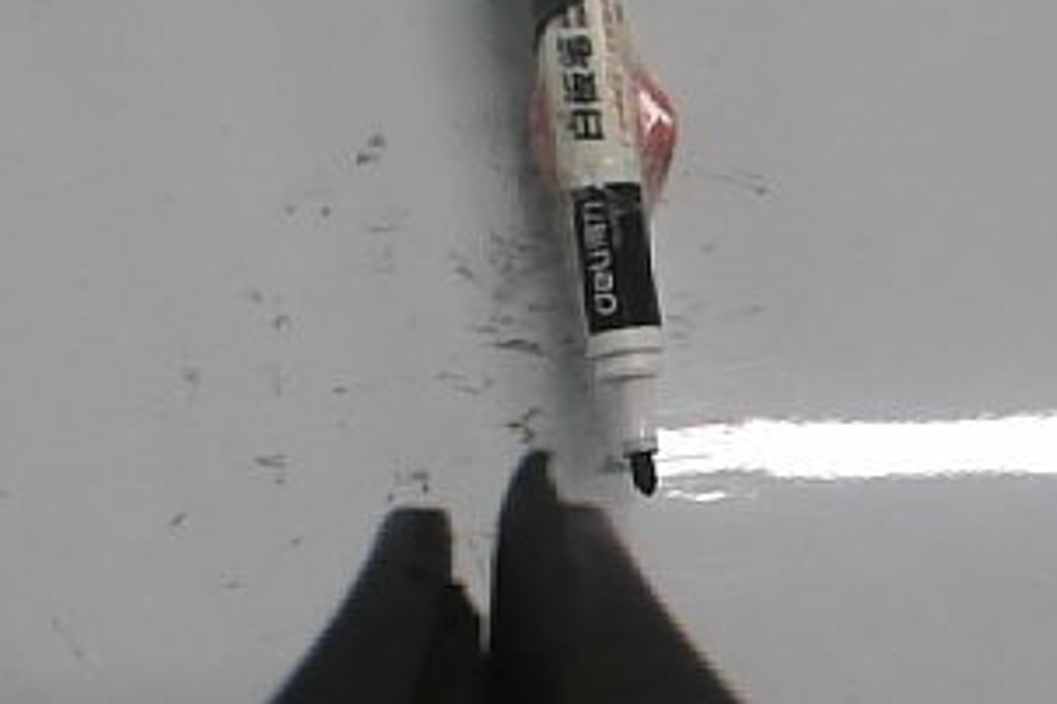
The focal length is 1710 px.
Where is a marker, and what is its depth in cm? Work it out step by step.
Pixel: (607, 124)
Opposite edges: (533, 149), (672, 132)
Size in pixels = sqrt((672 - 533)**2 + (149 - 132)**2) = 140 px
Actual size ~ 2.8 cm
Distance = focal length * actual size / size in pixels = 1710 * 2.8 / 140 = 34.2 cm
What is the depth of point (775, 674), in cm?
33.3
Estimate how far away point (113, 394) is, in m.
0.343
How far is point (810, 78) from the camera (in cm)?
35.4
